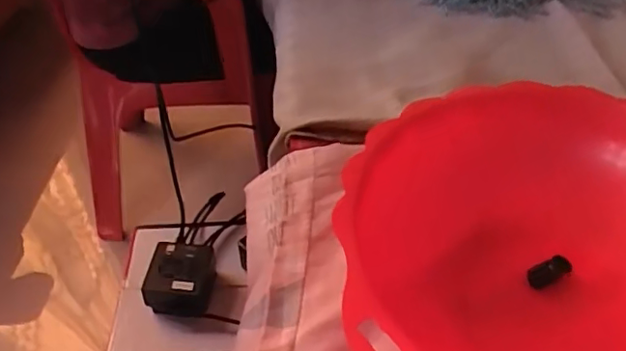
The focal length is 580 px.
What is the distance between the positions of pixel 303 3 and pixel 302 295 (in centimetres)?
37.8

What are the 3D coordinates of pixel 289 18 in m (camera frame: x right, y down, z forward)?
(-0.026, -0.169, 0.621)

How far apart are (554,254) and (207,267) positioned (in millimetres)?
473

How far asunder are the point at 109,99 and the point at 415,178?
0.64 meters

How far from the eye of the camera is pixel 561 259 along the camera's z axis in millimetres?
359

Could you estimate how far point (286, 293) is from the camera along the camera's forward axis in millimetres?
353

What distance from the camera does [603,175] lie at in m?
0.35

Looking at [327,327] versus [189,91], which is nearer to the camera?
[327,327]

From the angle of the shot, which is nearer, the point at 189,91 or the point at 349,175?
the point at 349,175

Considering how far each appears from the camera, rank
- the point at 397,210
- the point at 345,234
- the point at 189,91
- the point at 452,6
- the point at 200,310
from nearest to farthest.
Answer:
the point at 345,234, the point at 397,210, the point at 452,6, the point at 200,310, the point at 189,91

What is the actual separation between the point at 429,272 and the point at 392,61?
0.27 metres

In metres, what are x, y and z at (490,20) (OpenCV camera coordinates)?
(0.181, -0.158, 0.588)

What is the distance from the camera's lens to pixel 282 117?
0.50 meters

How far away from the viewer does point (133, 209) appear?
1.27 meters

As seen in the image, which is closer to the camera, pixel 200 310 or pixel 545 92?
pixel 545 92

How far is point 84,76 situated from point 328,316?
26.99 inches

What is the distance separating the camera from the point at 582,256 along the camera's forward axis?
0.35m

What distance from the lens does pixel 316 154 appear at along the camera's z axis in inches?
17.20

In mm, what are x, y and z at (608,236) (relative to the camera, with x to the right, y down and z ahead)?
(176, 37, 344)

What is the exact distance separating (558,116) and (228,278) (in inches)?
19.61

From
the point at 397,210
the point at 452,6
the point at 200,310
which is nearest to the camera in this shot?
the point at 397,210

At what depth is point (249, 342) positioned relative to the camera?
1.084 ft

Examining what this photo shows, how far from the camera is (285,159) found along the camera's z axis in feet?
1.45
